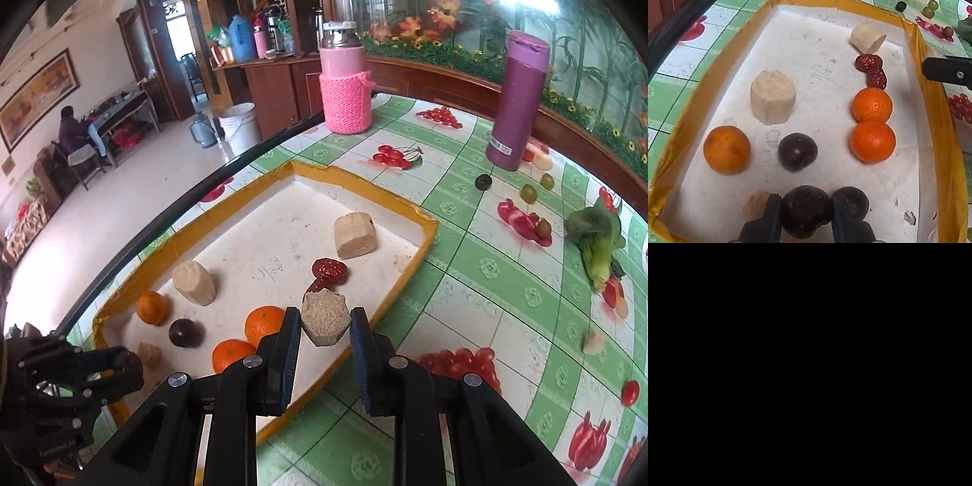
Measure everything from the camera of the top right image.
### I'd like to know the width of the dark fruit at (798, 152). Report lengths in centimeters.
2.8

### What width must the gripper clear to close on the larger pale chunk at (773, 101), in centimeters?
3.3

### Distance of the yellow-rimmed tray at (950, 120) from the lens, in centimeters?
16.9

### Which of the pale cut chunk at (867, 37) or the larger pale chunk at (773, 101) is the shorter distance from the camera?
larger pale chunk

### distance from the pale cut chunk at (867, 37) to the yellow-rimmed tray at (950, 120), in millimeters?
132

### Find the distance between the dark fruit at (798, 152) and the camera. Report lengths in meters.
0.161

